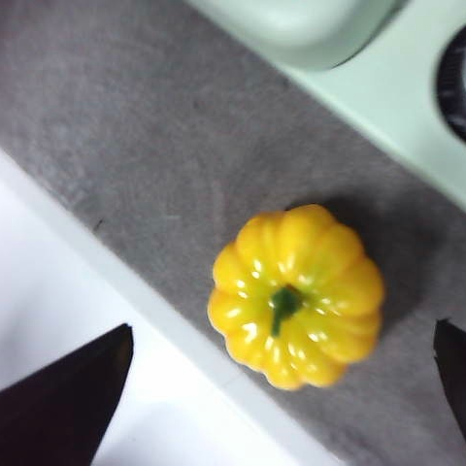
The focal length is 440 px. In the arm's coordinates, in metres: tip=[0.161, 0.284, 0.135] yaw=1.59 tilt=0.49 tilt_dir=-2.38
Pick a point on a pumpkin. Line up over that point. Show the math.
Pumpkin: pixel (295, 295)
Where the gripper would land: (335, 300)
Offset right in the picture ≈ -0.017 m
Offset up in the picture ≈ 0.001 m
Picture right, in the arm's axes = (cos(yaw), sin(yaw)) = (cos(1.59), sin(1.59)) = (-0.019, 1.000)
Picture up, in the arm's axes = (-sin(yaw), cos(yaw)) = (-1.000, -0.019)
Move = offset right · picture right + offset up · picture up = -0.017 · (-0.019, 1.000) + 0.001 · (-1.000, -0.019) = (-0.001, -0.017) m
New position = tip + move = (0.161, 0.284) + (-0.001, -0.017) = (0.160, 0.267) m
Distance to move = √((-0.001)² + (-0.017)²) = 0.017 m
Lined up before the move (within 0.02 m)? 0.017 < 0.02, so yes
